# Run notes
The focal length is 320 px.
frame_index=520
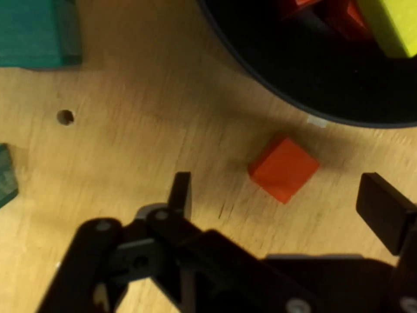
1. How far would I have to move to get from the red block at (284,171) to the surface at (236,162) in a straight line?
32 millimeters
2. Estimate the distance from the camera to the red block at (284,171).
183 millimeters
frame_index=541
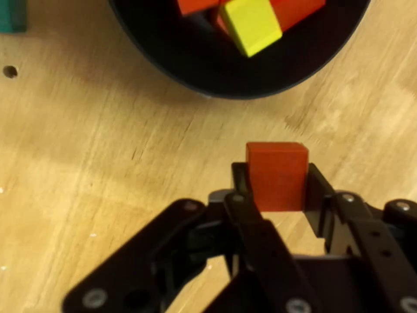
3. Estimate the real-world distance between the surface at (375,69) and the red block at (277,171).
211 millimeters
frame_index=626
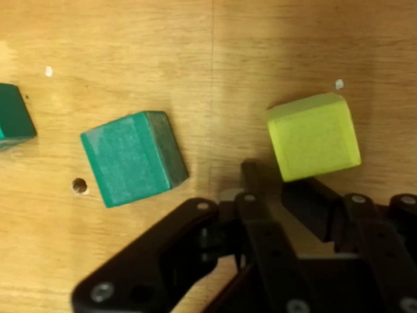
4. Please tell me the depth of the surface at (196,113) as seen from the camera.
174 millimeters
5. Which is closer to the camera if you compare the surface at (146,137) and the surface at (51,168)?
the surface at (146,137)
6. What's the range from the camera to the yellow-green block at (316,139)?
134 millimeters
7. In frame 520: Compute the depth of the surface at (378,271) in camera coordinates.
88 millimeters
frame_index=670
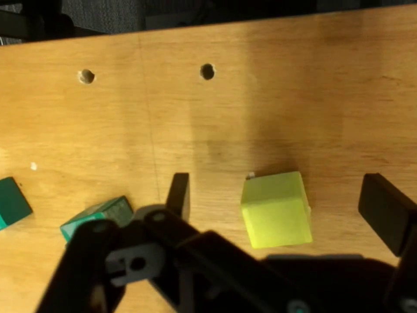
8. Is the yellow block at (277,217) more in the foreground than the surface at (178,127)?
yes
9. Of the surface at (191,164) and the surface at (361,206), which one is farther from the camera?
the surface at (191,164)
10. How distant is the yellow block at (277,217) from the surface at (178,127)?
84 millimeters
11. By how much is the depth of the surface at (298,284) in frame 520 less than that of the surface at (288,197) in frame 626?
87 millimeters
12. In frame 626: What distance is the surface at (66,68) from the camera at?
187 millimeters
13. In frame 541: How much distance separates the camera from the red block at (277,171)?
147 millimeters
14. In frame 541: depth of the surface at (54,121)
268 millimeters
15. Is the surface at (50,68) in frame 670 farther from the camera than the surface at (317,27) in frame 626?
yes
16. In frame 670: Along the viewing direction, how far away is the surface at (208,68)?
190 millimeters
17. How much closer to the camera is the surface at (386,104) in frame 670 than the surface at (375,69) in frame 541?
124 millimeters
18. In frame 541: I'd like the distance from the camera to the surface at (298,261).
93 millimeters
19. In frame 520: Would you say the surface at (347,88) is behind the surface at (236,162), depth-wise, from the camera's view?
no
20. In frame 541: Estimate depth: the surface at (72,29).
244 millimeters
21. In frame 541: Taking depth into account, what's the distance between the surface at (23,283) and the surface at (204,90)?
272 millimeters
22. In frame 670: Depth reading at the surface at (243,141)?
195 millimeters
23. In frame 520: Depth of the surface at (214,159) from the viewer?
200 millimeters
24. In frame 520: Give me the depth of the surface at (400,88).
149 millimeters
